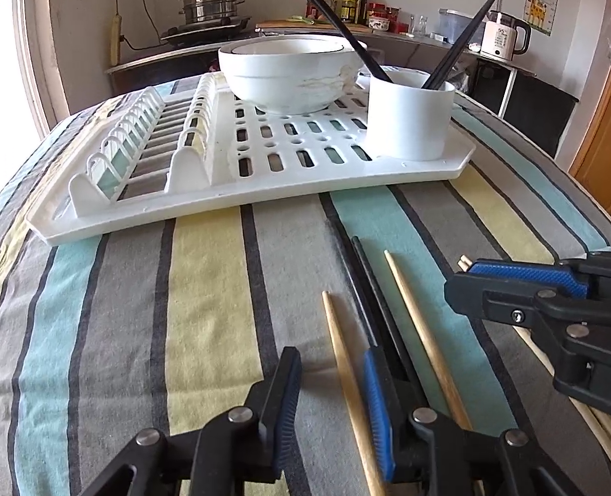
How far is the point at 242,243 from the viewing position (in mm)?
176

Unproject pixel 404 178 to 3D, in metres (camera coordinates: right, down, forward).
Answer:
(0.067, -0.048, 0.200)

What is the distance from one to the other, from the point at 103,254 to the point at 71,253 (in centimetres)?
3.5

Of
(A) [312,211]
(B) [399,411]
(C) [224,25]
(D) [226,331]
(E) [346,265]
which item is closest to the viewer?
(B) [399,411]

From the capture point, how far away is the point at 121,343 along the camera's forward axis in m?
0.13

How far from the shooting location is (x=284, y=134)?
0.27 m

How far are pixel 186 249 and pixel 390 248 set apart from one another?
0.12 meters

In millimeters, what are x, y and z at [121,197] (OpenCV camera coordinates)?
(-141, -42, 204)

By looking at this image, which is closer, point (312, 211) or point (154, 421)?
point (154, 421)

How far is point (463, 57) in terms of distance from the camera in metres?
1.18

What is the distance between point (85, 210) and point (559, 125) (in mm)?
2177

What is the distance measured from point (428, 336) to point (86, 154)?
360mm

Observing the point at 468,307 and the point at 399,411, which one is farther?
the point at 468,307

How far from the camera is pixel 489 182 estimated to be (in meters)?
0.23

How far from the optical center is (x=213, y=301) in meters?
0.15

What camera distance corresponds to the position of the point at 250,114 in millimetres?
308

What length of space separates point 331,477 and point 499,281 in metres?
0.10

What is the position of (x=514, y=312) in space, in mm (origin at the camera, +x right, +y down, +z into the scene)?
(76, 22, 92)

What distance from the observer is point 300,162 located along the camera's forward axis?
0.760 feet

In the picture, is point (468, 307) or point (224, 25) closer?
point (468, 307)

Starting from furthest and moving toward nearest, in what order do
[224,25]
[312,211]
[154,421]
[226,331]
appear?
[224,25] > [312,211] > [226,331] > [154,421]

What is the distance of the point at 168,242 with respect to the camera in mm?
177

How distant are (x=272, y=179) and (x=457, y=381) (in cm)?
16.5
